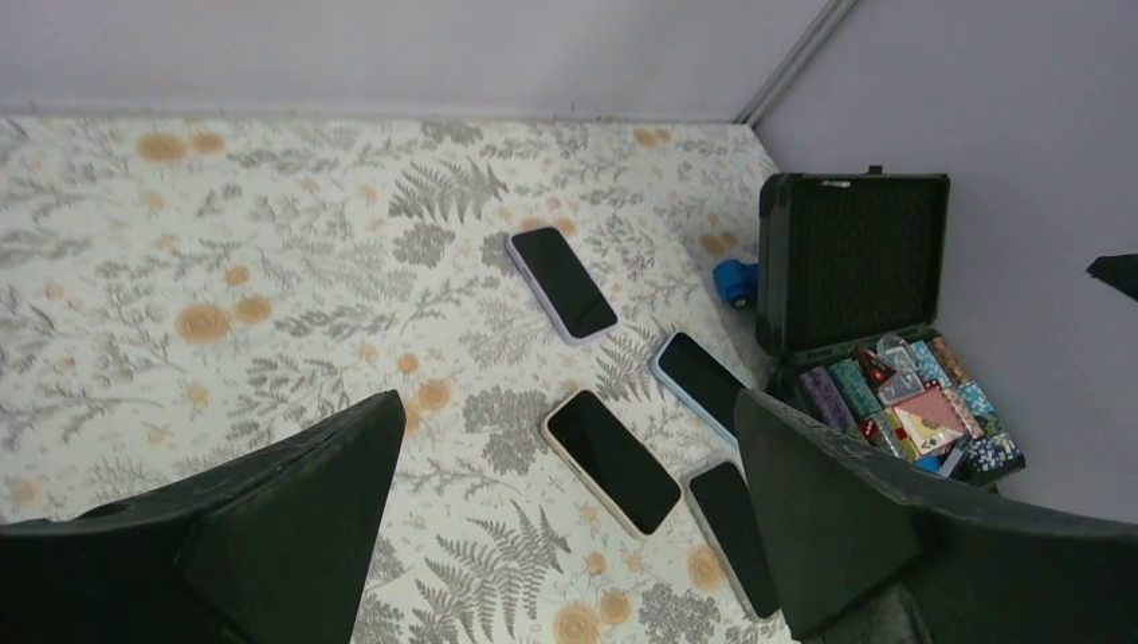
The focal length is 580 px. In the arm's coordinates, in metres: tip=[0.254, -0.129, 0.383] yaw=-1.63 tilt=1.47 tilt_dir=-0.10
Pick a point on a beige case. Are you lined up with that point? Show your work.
Beige case: at (562, 452)
Where the gripper would land if lowered straight down: (381, 603)
Error right in the picture ~ 0.142 m
Error up in the picture ~ 0.140 m
Picture right, in the arm's axes = (cos(yaw), sin(yaw)) = (cos(-1.63), sin(-1.63)) = (-0.059, -0.998)
Picture up, in the arm's axes = (-sin(yaw), cos(yaw)) = (0.998, -0.059)
Move = error right * picture right + error up * picture up = 0.142 * (-0.059, -0.998) + 0.140 * (0.998, -0.059) = (0.131, -0.150) m
New position = tip + move = (0.254, -0.129) + (0.131, -0.150) = (0.385, -0.279) m
Length of the move = sqrt(0.131**2 + (-0.150)**2) = 0.199 m
Lined up (within 0.02 m)? 0.199 >= 0.02, so no
